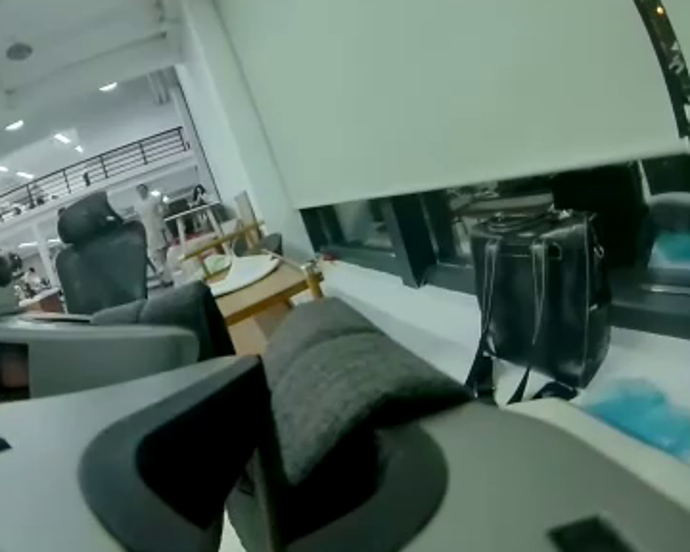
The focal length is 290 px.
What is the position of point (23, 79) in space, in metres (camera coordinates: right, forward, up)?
(-2.894, 1.194, 1.720)

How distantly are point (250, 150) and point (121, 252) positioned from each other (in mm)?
986

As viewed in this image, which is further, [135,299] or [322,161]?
[322,161]

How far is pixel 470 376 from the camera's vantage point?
60.4cm

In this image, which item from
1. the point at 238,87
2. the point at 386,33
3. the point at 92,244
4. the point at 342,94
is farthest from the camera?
the point at 238,87

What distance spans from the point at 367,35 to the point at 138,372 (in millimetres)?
847

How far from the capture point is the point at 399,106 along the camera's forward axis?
666 millimetres

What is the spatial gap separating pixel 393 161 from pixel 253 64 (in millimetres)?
1109

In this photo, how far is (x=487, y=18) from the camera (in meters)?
0.378

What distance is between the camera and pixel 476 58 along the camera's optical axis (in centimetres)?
44.5

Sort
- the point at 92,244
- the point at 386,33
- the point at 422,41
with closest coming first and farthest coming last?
the point at 422,41
the point at 386,33
the point at 92,244

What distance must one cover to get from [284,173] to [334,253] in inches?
22.42

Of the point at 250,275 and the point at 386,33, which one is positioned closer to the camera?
the point at 386,33

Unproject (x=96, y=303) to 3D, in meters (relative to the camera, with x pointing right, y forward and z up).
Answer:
(-0.989, 0.917, -0.162)

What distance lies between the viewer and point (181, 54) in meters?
2.012

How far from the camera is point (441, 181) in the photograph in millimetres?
689

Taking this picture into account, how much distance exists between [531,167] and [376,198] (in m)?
0.590

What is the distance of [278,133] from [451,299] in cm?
117.1

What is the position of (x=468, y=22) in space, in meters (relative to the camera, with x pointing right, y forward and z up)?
(0.259, 0.407, 0.440)

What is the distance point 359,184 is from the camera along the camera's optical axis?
1008mm

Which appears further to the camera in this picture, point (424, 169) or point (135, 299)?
point (135, 299)

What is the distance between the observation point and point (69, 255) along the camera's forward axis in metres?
0.901

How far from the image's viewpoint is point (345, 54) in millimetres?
704
